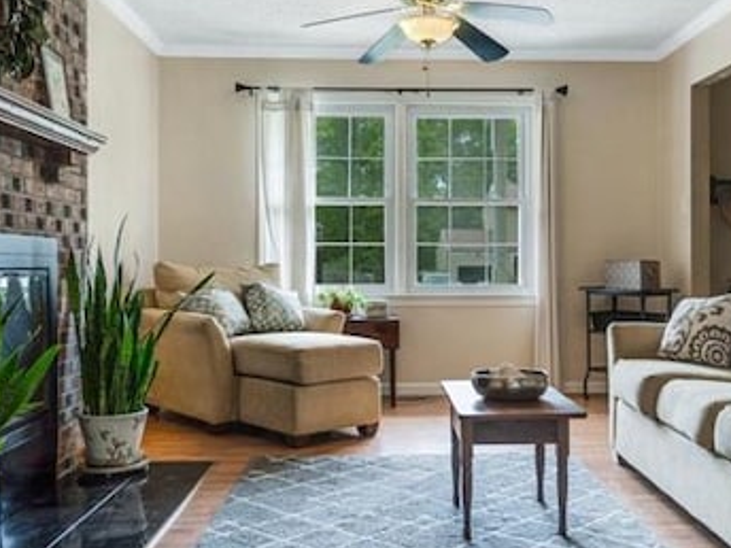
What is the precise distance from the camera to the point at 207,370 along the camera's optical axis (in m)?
4.52

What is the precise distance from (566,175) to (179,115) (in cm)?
275

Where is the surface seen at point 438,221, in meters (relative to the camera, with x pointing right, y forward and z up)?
(0.53, 5.91, 0.37)

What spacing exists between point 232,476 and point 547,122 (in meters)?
3.44

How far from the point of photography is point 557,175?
227 inches

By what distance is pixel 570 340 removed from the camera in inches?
228

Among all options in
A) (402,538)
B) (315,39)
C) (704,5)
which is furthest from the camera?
(315,39)

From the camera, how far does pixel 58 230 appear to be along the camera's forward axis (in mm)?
3665

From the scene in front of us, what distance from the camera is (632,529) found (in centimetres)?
282

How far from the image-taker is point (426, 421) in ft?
16.1

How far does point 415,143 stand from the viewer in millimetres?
5908

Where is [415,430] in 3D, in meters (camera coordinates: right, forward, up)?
(0.29, 4.64, -0.89)

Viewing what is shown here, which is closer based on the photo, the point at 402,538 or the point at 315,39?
the point at 402,538

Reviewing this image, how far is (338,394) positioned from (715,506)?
216cm

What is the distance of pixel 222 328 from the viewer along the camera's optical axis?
4556 mm

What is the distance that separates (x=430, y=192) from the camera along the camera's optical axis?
19.4 feet

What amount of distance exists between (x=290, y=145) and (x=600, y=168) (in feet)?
7.24

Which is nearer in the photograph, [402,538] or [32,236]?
[402,538]

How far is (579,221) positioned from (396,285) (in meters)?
1.39

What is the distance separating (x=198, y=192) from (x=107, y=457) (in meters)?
2.62

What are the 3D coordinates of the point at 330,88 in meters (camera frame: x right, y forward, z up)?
(-0.24, 5.82, 1.30)

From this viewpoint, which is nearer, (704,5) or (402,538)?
(402,538)

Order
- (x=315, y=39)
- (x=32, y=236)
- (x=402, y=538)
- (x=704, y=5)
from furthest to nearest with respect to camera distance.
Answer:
(x=315, y=39), (x=704, y=5), (x=32, y=236), (x=402, y=538)
